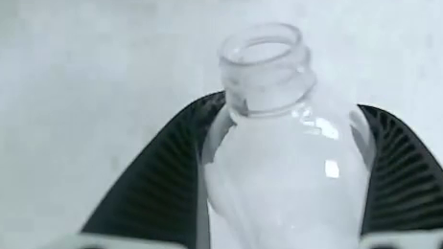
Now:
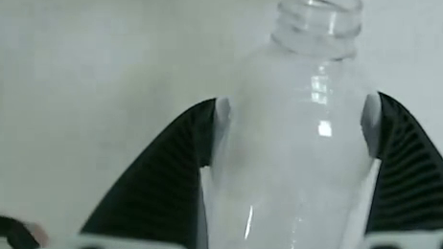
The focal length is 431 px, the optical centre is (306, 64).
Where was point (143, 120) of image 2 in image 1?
hidden
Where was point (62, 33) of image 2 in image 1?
[120, 58]
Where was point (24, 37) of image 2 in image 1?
[78, 56]
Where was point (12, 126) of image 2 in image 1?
[32, 143]
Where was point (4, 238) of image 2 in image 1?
out of view
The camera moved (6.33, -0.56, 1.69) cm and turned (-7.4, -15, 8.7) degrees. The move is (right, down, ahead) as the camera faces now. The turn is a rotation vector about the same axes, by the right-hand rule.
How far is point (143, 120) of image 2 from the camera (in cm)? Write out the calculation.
Same point in image 1: hidden, so can't triangulate
Depth by eye ≈ 17.4 cm
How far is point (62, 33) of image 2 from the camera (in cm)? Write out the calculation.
Same point in image 1: (120, 58)
Lens distortion: small
Corrected for the turn = (120, 58) rotated by (7.4, 15, -8.7) degrees = (239, 23)
Parallax in x = 239 - 62 = 177 px
Pixels from centre = 239 - 306 = -67 px
Depth = (focal length * move right - pixels from centre * move ahead) / parallax = (431 * 6.33 - (-67) * 1.69) / 177 = (2728.23 - (-113.23)) / 177 = 2841.46 / 177 = 16.1 cm
